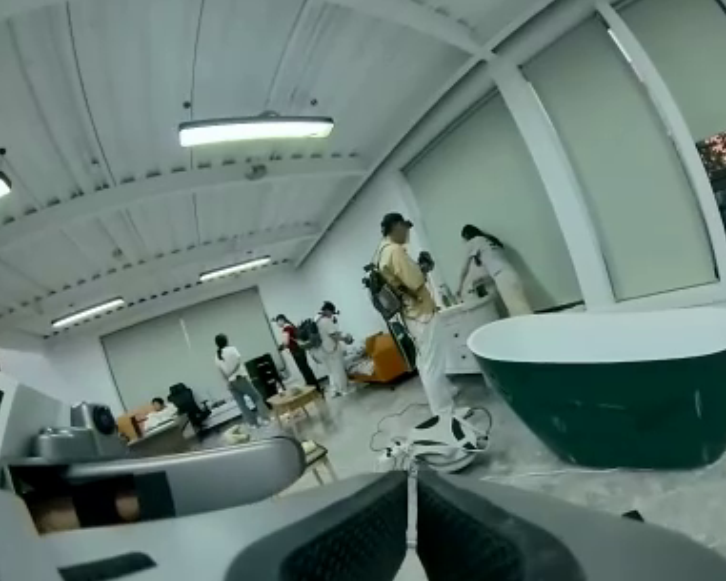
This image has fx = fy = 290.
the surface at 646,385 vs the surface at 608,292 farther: the surface at 608,292
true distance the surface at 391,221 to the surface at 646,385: 1.81 meters
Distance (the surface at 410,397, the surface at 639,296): 2.44 meters
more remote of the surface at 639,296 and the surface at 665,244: the surface at 639,296
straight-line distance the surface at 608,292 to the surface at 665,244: 0.57 meters
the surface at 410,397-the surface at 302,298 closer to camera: the surface at 410,397
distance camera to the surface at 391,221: 2.09 meters
